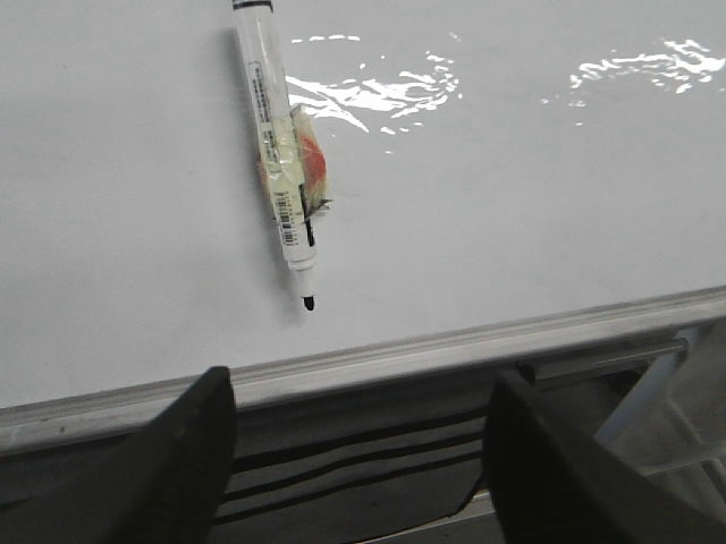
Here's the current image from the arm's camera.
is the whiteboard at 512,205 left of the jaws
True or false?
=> false
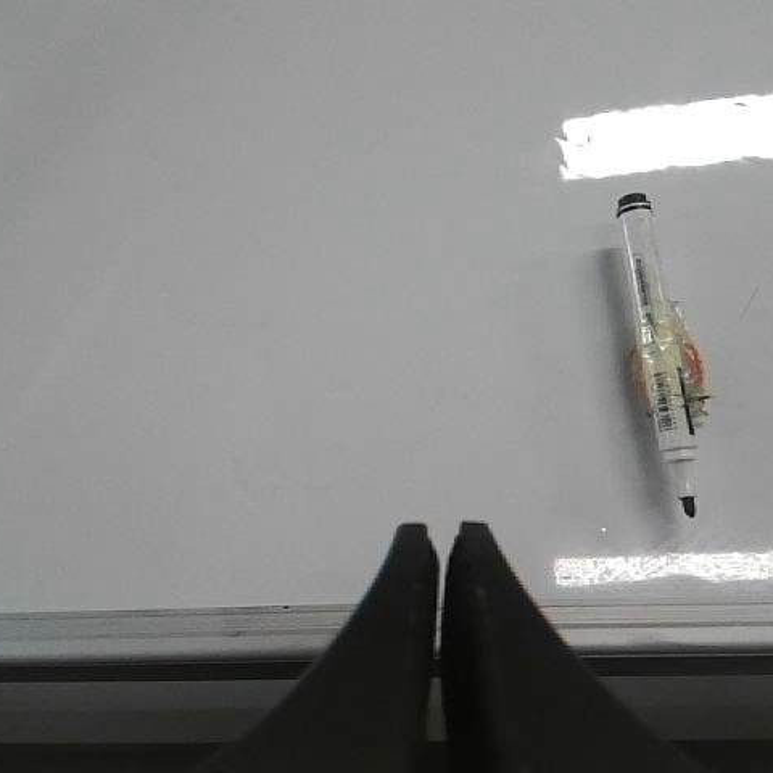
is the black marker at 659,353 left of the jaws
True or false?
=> false
